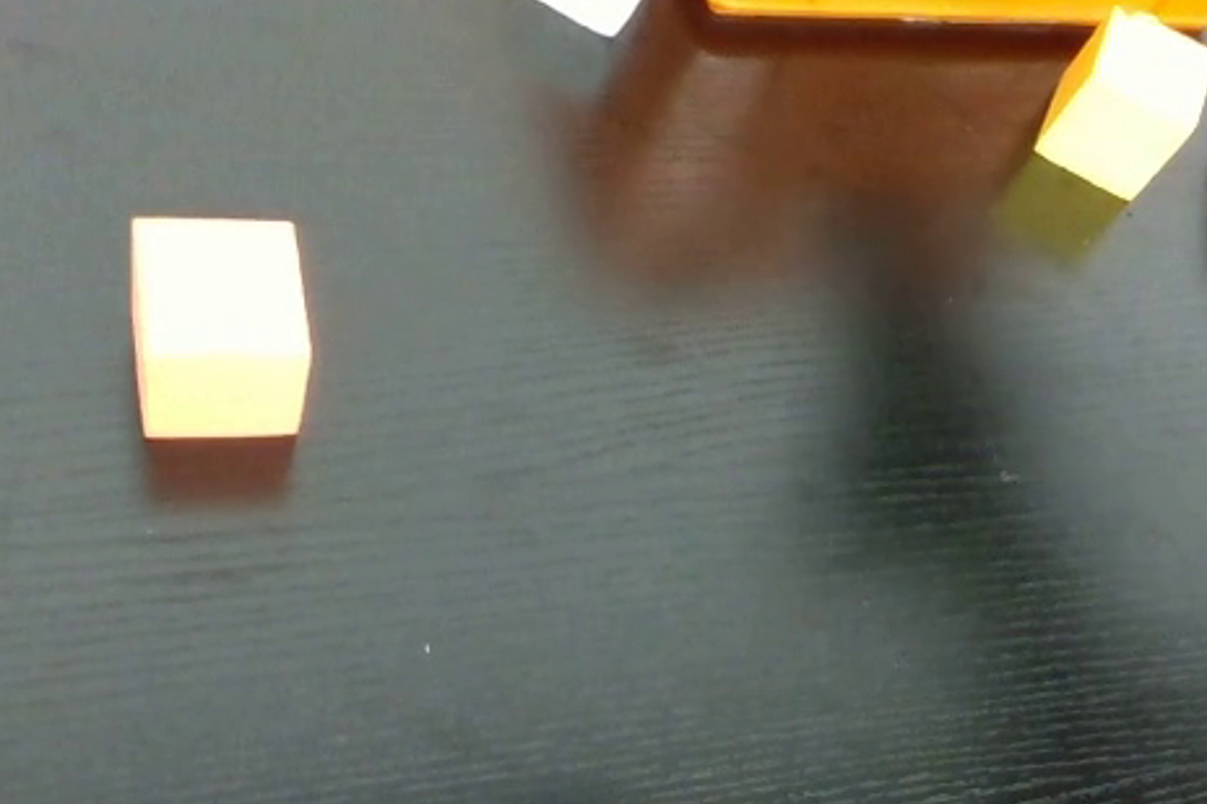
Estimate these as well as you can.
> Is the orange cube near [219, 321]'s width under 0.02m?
no
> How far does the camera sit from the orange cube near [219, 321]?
354mm
